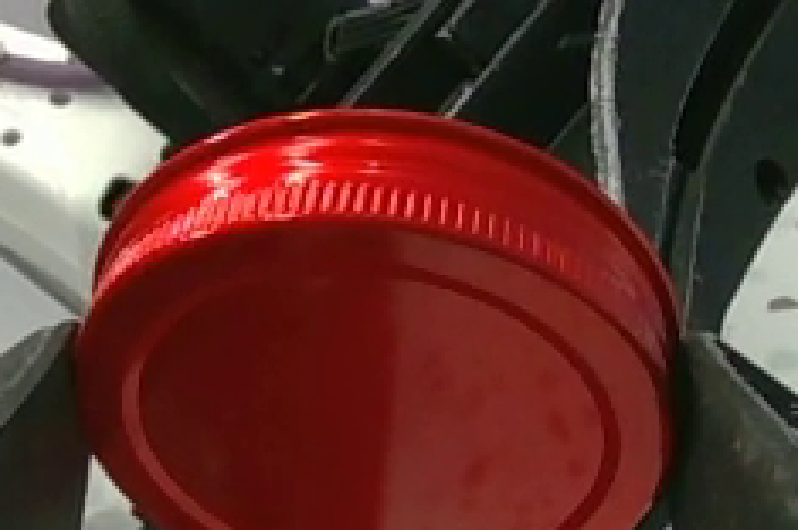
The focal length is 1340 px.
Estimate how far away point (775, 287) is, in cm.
60.7
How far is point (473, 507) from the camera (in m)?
0.141
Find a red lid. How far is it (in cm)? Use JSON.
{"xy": [375, 348], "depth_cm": 12.8}
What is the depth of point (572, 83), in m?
0.221
